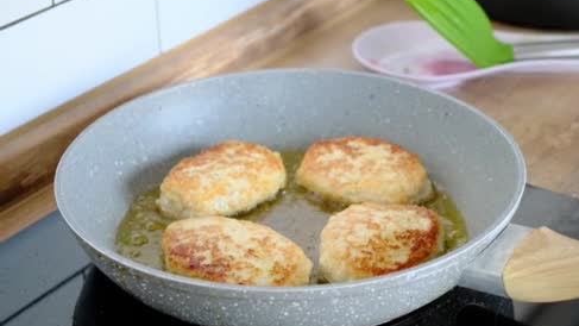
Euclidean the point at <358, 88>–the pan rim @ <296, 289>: 255 mm
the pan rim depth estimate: 719 mm
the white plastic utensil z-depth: 1098 mm
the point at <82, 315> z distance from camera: 800 mm
